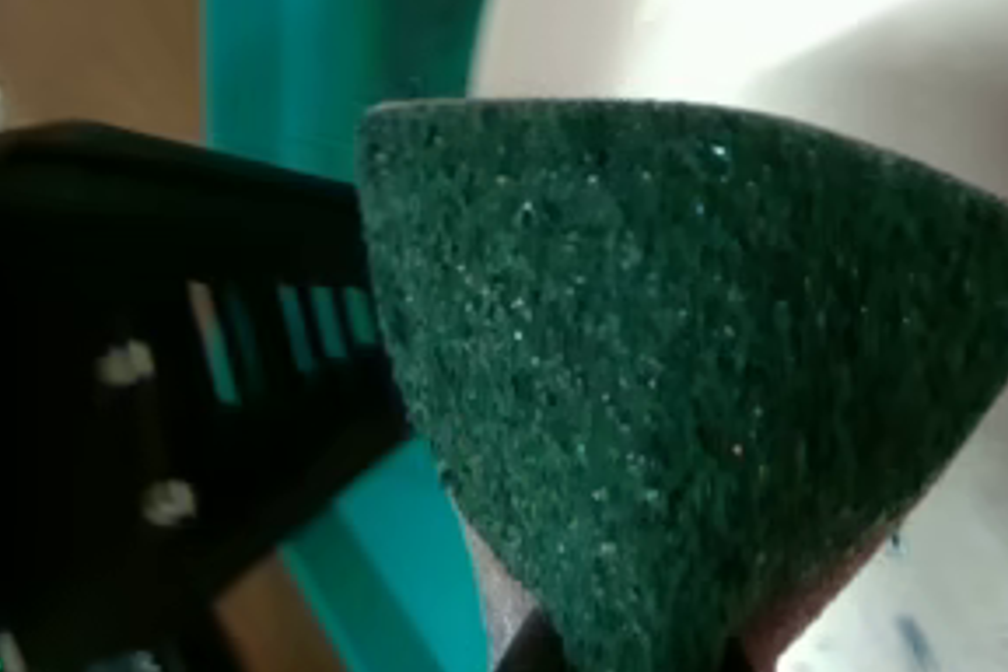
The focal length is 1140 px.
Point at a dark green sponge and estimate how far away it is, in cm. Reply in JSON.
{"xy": [715, 313], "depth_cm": 7.9}
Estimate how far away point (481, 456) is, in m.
0.08
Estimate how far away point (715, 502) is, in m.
0.08
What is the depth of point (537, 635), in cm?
8.5
